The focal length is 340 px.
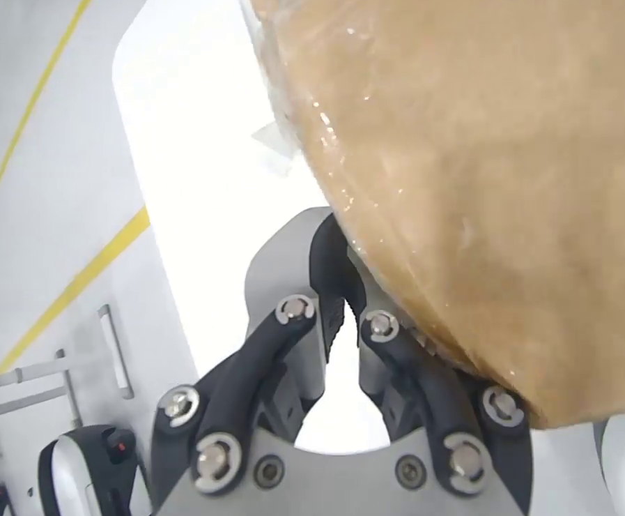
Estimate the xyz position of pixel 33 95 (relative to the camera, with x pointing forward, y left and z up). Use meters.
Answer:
(2.216, 1.883, 1.083)

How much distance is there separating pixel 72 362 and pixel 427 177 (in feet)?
8.09

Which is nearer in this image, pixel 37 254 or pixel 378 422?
pixel 378 422

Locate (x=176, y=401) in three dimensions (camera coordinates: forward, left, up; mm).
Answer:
(77, 30, -32)

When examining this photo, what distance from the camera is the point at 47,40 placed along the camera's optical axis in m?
2.08

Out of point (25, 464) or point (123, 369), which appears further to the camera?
point (25, 464)

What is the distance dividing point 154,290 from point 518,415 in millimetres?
1613

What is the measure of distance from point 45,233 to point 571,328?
272.1 centimetres

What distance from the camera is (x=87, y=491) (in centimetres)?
141.8

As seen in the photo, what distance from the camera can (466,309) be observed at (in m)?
0.09

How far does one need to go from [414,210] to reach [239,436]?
71 millimetres

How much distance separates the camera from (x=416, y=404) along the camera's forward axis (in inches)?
2.97

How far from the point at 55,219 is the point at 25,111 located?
0.93 metres

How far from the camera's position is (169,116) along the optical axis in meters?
0.41

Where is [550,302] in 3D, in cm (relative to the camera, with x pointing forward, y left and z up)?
(8.1, -6.2, -1.2)

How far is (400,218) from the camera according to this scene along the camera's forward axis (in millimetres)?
97

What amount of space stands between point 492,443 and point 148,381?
176.9cm

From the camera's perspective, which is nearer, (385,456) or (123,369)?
(385,456)

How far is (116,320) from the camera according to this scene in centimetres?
170.9

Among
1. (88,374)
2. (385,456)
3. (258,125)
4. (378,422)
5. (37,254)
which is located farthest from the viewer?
(37,254)

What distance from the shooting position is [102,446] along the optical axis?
1.54 m

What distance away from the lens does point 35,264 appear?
2.29m

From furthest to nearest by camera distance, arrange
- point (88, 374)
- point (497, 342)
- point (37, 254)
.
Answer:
point (37, 254)
point (88, 374)
point (497, 342)
